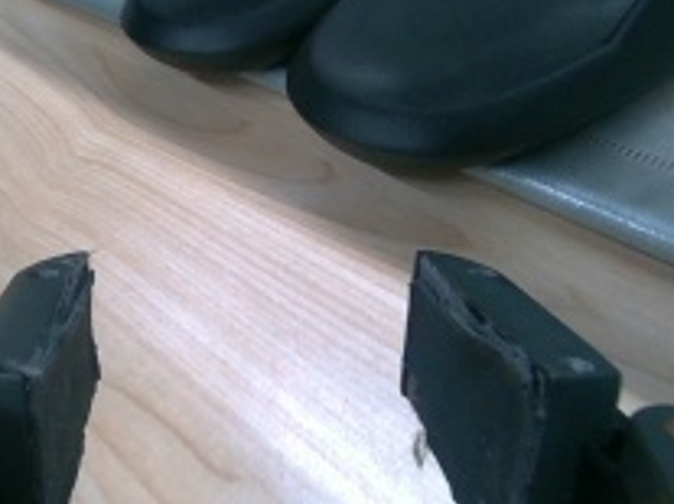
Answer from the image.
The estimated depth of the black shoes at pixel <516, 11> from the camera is 8.6 inches.
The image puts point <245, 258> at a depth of 8.7 inches.
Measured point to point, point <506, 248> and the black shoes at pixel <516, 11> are 2.7 inches apart.
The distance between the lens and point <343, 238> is 8.7 inches.
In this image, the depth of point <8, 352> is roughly 2.7 inches.
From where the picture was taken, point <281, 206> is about 9.2 inches away.
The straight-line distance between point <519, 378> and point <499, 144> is 5.3 inches.
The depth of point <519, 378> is 3.0 inches.
